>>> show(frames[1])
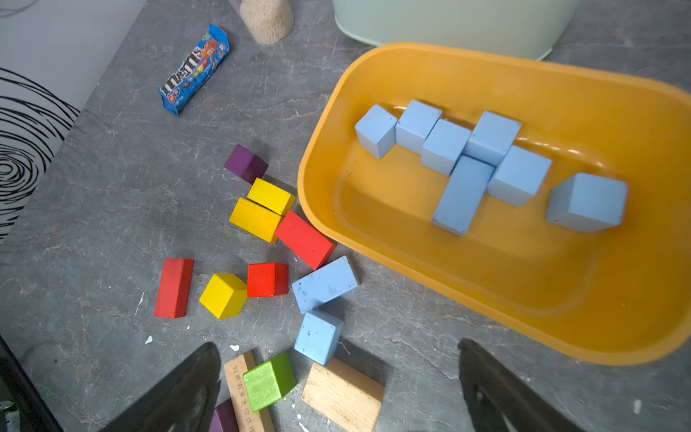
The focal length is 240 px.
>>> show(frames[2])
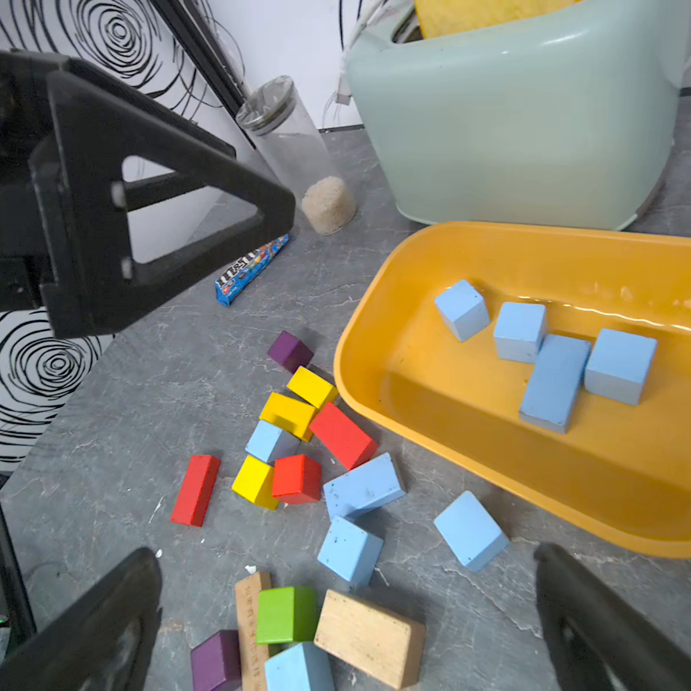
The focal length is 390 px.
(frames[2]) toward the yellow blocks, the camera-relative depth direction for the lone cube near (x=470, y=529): farther
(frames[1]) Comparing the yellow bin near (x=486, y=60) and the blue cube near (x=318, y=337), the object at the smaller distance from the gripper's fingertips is the blue cube.
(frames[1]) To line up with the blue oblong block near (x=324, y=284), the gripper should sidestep left.
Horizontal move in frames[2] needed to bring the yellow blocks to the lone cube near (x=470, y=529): right.
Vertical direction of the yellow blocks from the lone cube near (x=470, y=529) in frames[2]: up
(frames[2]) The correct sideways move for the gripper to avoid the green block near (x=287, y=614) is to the right.
